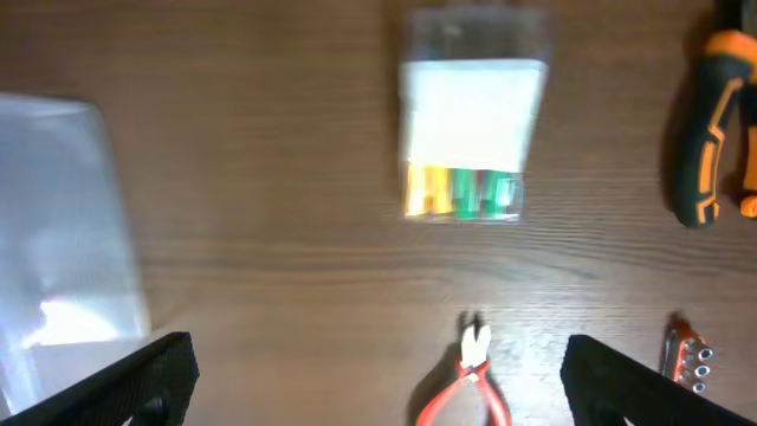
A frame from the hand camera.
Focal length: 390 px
Along the tool axis, the orange-handled pliers at (474,366) sits beyond the tool tip by 12cm.
In the end effector frame, the vertical misalignment between the approach axis and the orange-handled pliers at (474,366) is 13cm down.
To bring the tool in line with the orange-handled pliers at (474,366), nudge it right.
